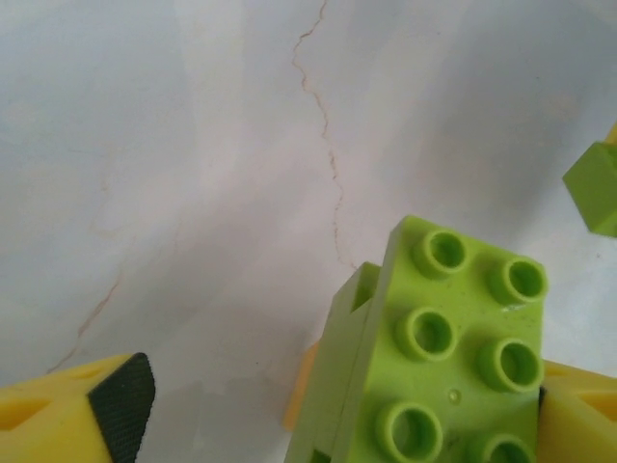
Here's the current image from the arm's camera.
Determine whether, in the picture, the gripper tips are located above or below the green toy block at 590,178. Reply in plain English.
The gripper tips appear below the green toy block at 590,178 in the picture.
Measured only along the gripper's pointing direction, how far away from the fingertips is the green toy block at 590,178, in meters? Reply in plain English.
Along the gripper's pointing direction, the green toy block at 590,178 lies ahead of the fingertips by 0.065 meters.
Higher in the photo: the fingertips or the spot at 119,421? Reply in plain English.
The fingertips are higher in the photo.
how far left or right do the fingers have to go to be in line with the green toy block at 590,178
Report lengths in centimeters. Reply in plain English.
The arm's lateral step to align the jaws with the green toy block at 590,178 is 10.2 centimeters to the right.
